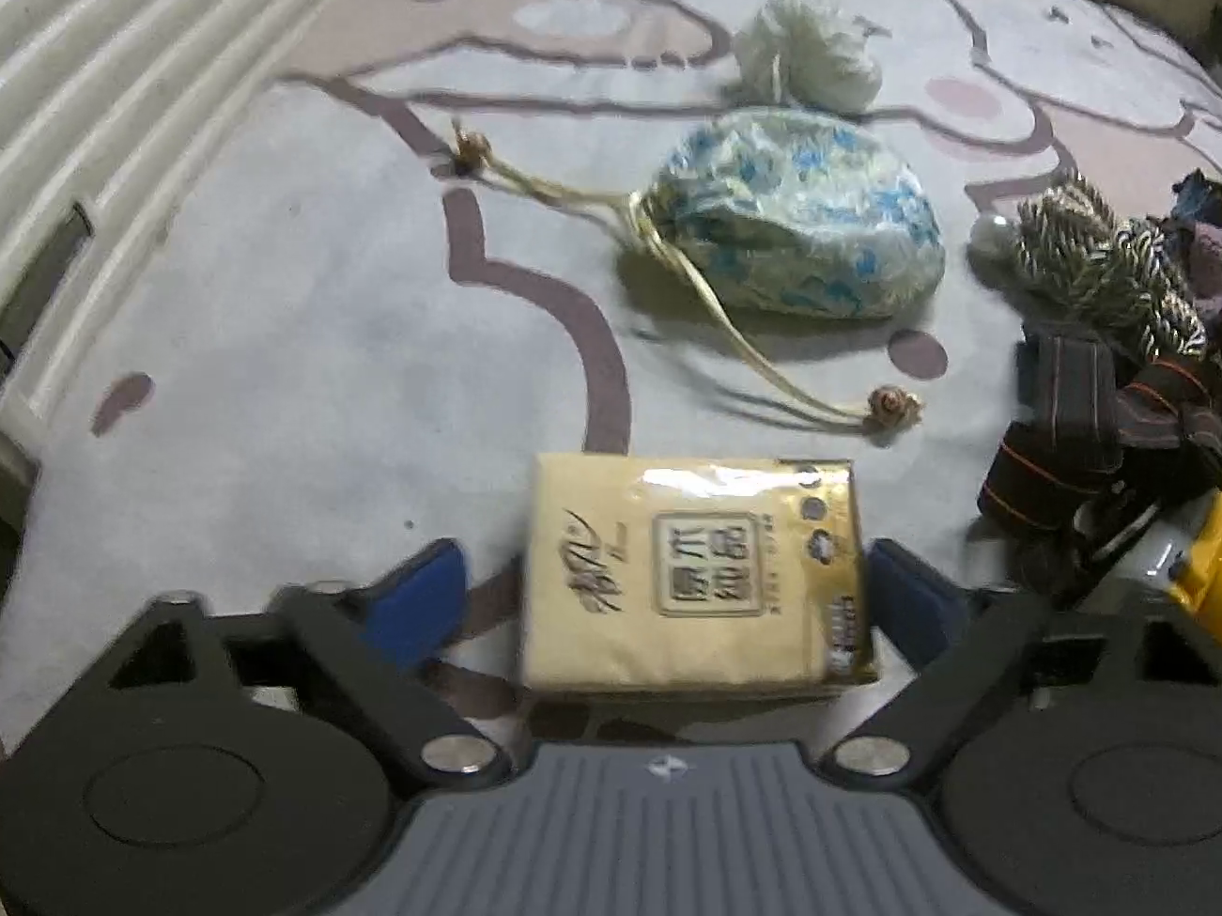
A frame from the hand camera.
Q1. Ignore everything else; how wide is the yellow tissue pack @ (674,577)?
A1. roughly 45mm

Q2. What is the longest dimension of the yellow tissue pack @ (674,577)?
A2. roughly 65mm

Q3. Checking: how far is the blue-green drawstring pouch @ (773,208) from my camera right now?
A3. roughly 204mm

